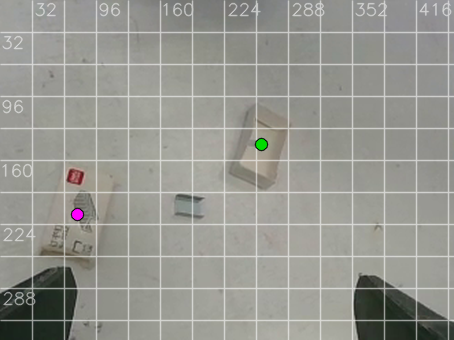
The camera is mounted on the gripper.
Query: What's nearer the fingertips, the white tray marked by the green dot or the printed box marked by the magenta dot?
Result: The printed box.
